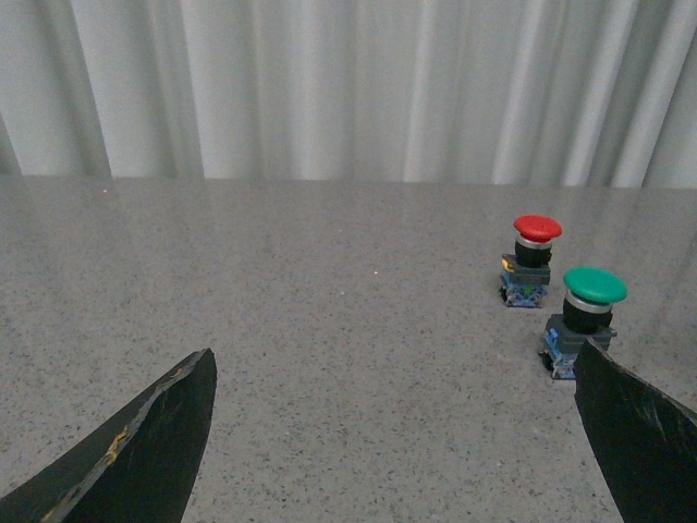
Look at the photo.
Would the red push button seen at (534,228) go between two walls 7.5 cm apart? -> yes
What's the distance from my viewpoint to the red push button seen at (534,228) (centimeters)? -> 35.6 cm
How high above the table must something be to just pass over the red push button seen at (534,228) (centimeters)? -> 7.7 cm
